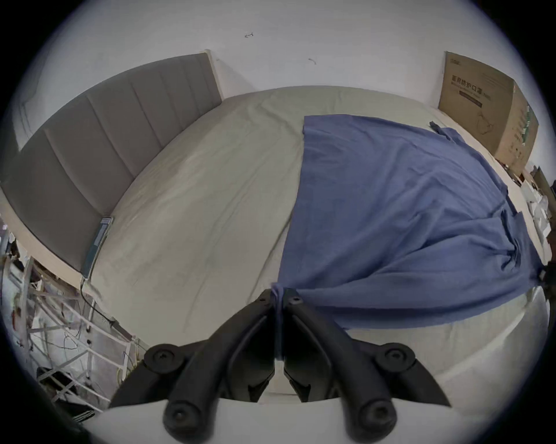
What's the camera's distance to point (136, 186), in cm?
Maybe 33.7 cm.
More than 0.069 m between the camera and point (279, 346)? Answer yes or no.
yes
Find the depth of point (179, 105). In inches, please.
Point (179, 105) sits about 19.4 in away.
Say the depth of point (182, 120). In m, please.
Estimated at 0.529 m.
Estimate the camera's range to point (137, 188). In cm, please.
33.0 cm.
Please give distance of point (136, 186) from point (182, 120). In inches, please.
Roughly 15.1 in in a straight line.
